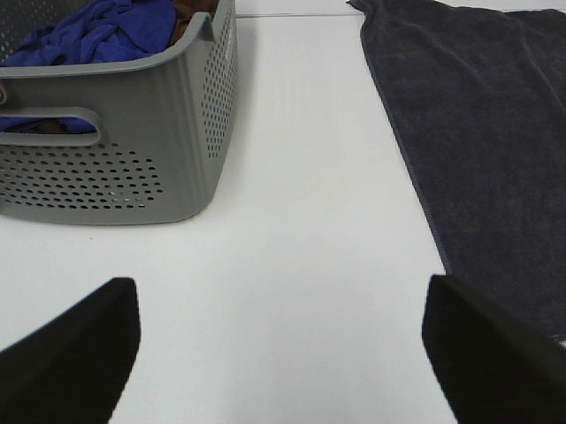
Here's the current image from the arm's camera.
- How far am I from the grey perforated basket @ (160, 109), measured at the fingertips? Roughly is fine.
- 9 inches
